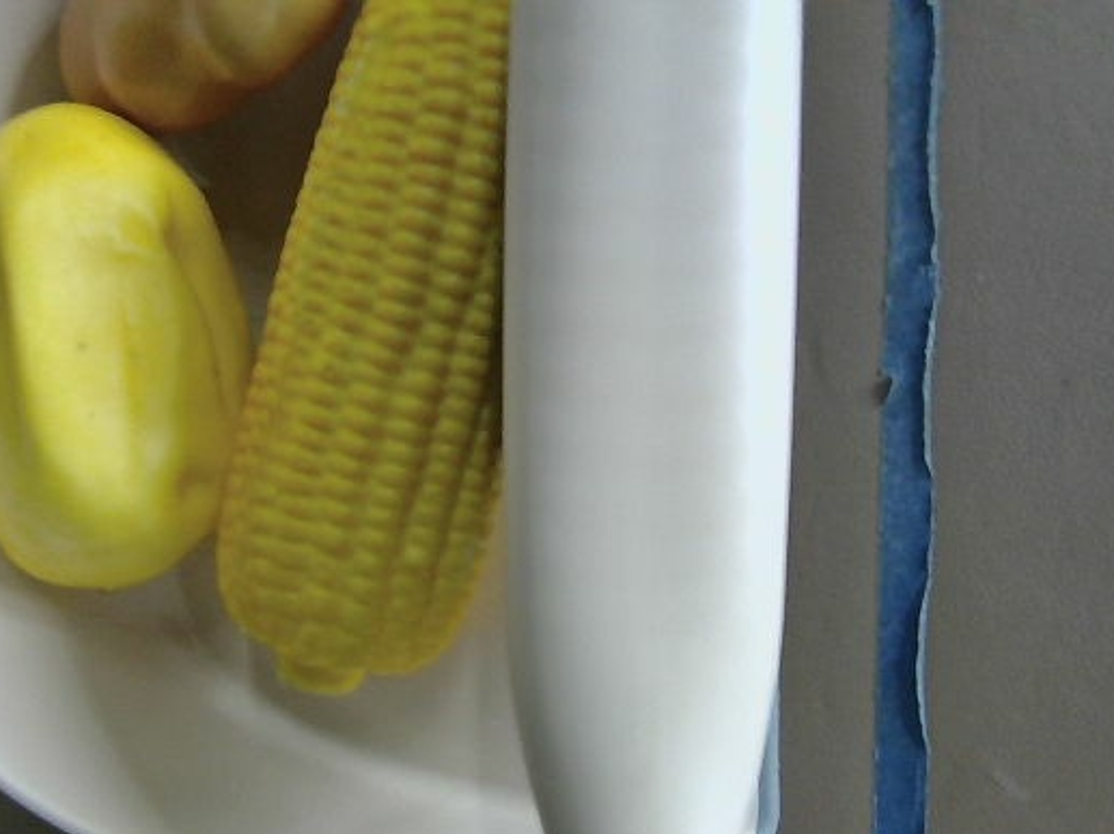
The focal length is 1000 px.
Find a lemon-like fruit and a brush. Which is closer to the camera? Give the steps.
Lemon-like fruit: at (80, 345), depth ≈ 17.5 cm
Brush: at (653, 539), depth ≈ 10.5 cm
Depths: 10.5 < 17.5
Closer: brush
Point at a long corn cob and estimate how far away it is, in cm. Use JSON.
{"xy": [384, 367], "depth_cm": 16.6}
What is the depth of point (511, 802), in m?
0.217
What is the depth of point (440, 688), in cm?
22.1
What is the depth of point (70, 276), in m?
0.174
